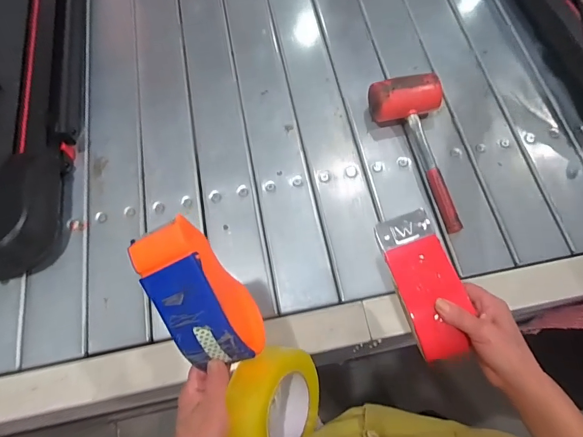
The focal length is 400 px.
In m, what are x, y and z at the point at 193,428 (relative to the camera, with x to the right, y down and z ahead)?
(-0.087, 0.189, 0.360)

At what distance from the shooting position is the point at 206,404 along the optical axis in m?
0.36

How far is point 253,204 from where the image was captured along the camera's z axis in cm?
71.6

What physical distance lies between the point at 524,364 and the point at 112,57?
3.034 feet

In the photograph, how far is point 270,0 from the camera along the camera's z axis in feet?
3.07

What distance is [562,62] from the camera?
0.80 meters

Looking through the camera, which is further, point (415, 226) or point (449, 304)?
point (415, 226)

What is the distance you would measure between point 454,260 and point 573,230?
22.3 cm

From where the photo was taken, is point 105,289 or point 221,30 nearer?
point 105,289

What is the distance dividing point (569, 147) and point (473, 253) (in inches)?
11.65

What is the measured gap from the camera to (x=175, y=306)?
354 mm

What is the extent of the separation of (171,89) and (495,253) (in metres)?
0.70

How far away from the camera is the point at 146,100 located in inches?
31.84

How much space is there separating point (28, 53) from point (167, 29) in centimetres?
27.9

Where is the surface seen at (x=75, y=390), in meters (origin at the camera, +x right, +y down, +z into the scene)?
(-0.330, 0.264, 0.618)

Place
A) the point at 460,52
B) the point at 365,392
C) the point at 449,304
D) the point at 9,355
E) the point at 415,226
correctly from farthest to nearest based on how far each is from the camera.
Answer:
the point at 365,392 → the point at 460,52 → the point at 9,355 → the point at 415,226 → the point at 449,304

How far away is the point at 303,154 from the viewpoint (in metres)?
0.76

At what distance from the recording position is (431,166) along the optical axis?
700 millimetres

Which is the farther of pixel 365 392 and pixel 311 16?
pixel 365 392

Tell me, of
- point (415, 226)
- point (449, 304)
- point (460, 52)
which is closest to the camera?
point (449, 304)

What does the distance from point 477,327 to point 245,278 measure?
0.37m

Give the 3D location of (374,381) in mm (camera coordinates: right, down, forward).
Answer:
(265, 519, 1252)

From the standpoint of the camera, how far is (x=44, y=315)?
0.66 meters
